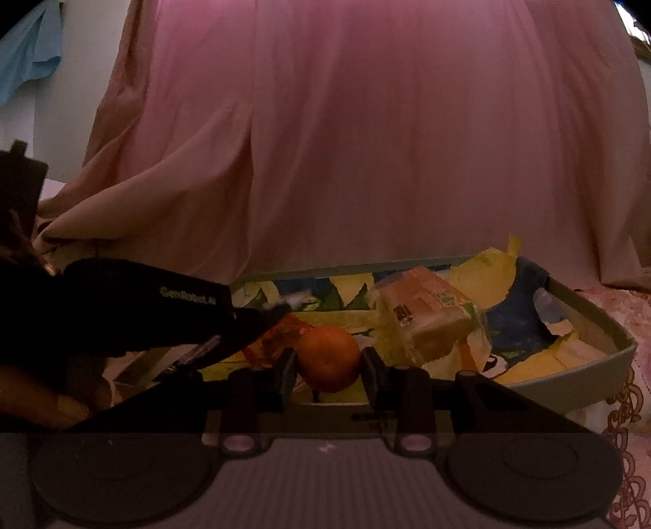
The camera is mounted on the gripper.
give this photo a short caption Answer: gripper reaching for a round orange fruit
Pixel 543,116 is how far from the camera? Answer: Approximately 0.330 meters.
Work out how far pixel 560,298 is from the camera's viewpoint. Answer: I'd say 0.203 meters.
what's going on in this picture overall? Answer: a dark gripper is closing around a round orange fruit in front of a shallow box. the box has a colorful lining and holds a packaged item in clear plastic. a big pink curtain hangs behind it all.
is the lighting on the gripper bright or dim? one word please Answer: dim
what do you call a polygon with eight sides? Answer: an octagon
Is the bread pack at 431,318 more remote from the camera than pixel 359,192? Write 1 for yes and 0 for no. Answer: 0
